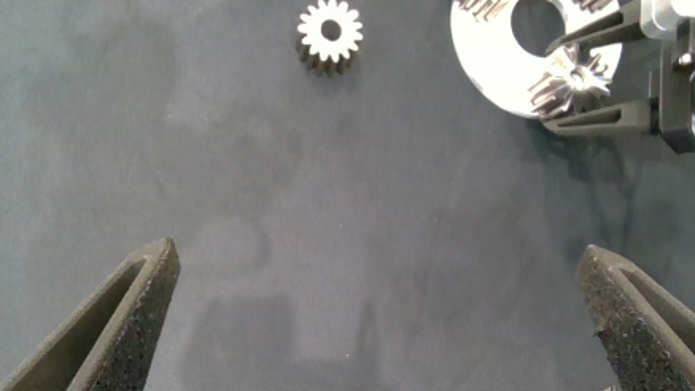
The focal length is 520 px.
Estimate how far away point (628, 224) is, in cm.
40.4
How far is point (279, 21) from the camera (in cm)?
35.9
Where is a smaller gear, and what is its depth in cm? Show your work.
Position in the image: (330, 26)
Endpoints: (299, 37), (361, 37)
Apparent size = 361 - 299 = 62 px
Actual size ≈ 4.1 cm
Depth = focal length × actual size / apparent size = 520 × 4.1 / 62 = 34.4 cm
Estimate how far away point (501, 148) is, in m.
0.39
